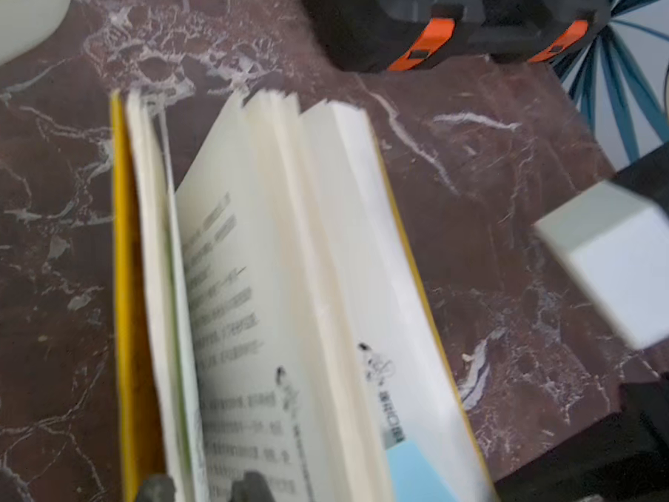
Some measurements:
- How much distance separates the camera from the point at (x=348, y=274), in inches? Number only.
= 6.8
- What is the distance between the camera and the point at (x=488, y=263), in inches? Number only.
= 18.6
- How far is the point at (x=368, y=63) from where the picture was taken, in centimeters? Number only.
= 44.0
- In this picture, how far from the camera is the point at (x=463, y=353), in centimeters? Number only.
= 41.4
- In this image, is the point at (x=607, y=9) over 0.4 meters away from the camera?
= Yes.
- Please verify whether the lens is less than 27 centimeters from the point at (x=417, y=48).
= No.
